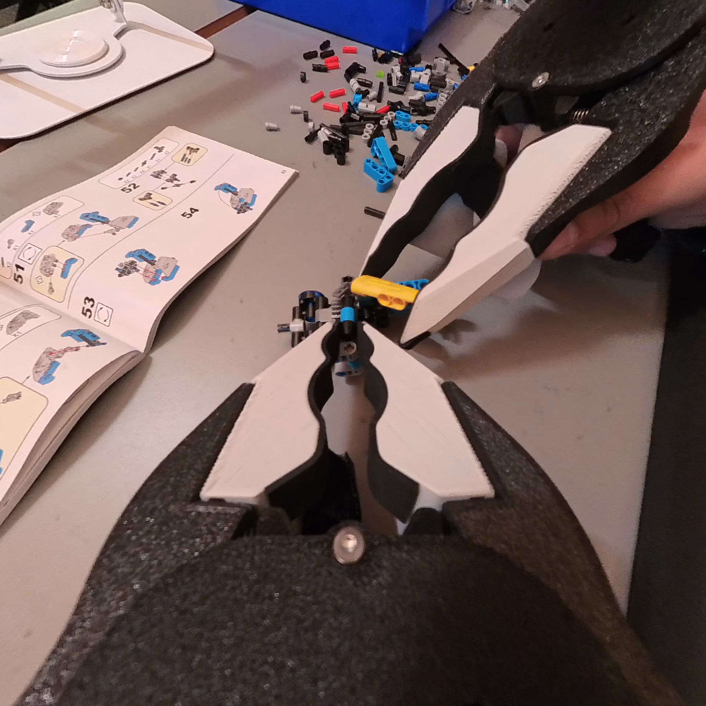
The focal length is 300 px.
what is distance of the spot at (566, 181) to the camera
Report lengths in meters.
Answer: 0.101
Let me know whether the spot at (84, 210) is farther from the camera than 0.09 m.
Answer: yes
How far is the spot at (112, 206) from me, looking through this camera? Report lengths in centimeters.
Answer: 20.8
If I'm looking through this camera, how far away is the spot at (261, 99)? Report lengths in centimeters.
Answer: 28.6
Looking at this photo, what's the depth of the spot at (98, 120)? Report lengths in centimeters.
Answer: 26.1
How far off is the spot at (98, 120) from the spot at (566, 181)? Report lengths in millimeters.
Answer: 367
